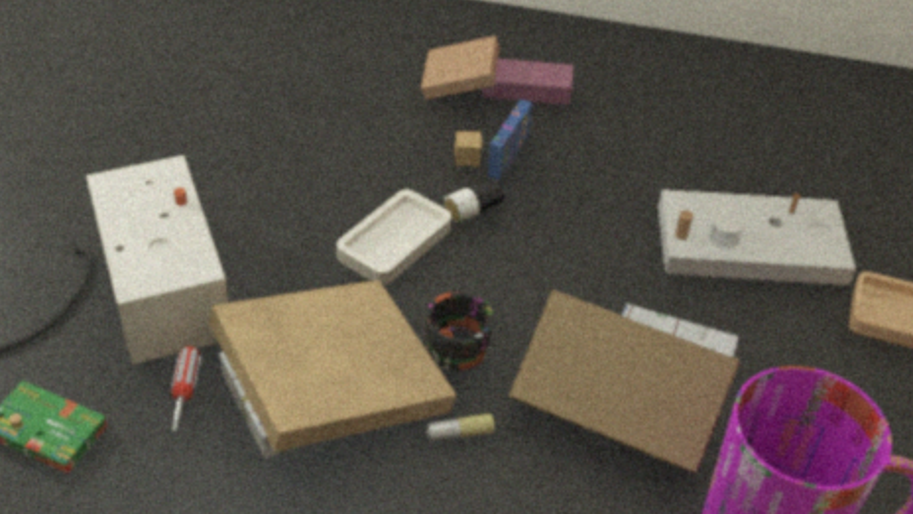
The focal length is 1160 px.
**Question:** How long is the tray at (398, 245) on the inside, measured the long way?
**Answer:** 8.9 cm

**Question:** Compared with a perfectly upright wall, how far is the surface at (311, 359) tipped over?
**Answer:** 76 deg

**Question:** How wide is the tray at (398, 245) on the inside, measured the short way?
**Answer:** 4.7 cm

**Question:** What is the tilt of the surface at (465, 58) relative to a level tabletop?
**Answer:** 20 deg

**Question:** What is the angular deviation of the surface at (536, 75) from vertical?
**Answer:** 88 deg

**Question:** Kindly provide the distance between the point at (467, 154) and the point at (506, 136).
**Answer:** 4.5 cm

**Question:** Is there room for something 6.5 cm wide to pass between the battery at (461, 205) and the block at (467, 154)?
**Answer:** no

